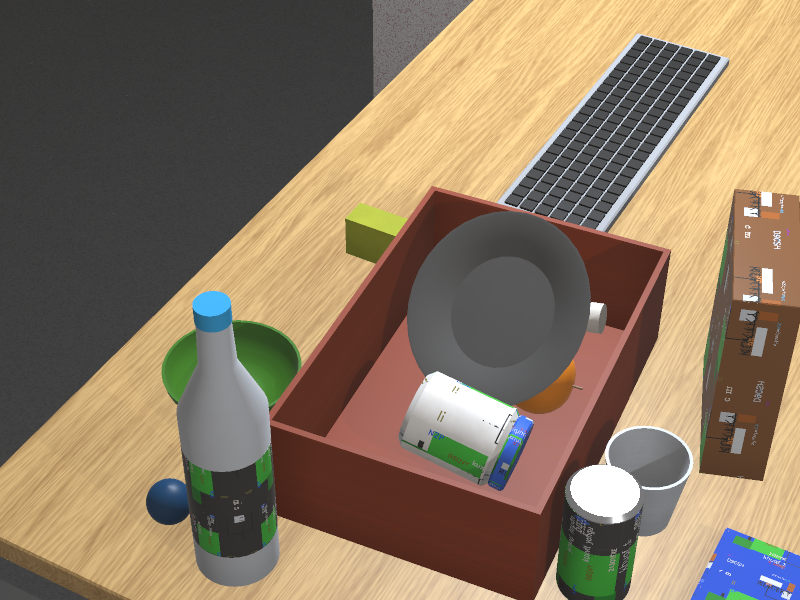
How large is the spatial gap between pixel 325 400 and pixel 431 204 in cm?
26.2

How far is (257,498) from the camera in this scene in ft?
4.237

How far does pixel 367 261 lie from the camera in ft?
5.561

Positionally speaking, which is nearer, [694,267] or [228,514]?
[228,514]

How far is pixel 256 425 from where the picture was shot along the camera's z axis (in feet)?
4.073

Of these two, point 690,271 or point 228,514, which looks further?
point 690,271

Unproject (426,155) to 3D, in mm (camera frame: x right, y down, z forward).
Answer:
(32, -175, 1847)

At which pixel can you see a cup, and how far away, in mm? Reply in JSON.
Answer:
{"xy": [653, 469], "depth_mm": 1417}

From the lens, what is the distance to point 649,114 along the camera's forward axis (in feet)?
6.187

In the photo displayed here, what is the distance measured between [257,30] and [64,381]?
50.54 inches

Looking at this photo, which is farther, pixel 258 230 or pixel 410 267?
pixel 258 230

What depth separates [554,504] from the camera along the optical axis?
51.44 inches

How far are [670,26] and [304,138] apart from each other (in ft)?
4.879

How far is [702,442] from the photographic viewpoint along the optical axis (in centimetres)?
145.9

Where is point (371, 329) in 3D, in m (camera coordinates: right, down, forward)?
(-0.029, 0.030, 1.527)

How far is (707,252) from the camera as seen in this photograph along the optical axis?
1.708m

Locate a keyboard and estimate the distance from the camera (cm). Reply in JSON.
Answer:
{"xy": [616, 134], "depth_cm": 185.2}

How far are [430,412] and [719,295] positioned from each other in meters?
0.306

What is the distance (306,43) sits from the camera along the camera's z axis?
147.56 inches
